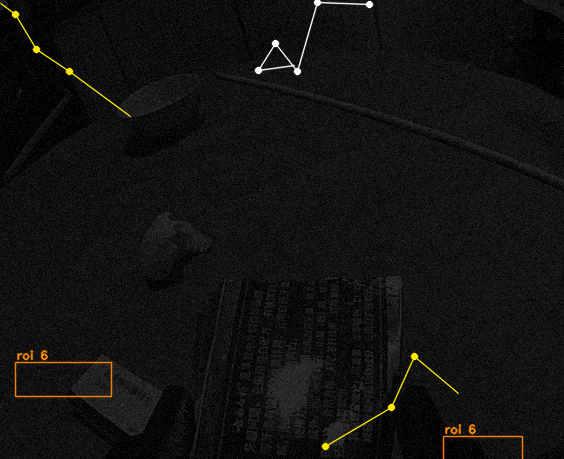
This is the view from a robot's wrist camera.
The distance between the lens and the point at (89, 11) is 129.3 cm.
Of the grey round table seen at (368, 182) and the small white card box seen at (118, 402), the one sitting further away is the grey round table.
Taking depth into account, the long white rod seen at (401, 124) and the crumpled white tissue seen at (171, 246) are 28.2 cm apart.
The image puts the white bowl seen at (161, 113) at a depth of 55.3 cm.
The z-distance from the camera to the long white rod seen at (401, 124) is 49.2 cm.
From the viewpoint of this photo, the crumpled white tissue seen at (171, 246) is 37.5 cm away.
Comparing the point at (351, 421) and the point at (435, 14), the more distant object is the point at (435, 14).
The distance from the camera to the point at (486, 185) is 39.0 cm.
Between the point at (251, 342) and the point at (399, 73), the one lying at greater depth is the point at (399, 73).
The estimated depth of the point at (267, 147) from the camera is 52.3 cm.
